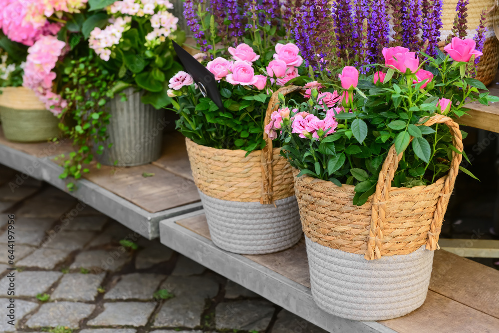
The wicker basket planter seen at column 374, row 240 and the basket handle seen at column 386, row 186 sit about 0.09 meters from each other.
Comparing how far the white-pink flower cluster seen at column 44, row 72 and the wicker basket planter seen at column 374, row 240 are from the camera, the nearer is the wicker basket planter.
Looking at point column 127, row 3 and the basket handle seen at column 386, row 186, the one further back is point column 127, row 3.
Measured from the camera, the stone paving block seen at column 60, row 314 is 1.58 meters away.
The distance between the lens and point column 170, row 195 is 1.65 meters.
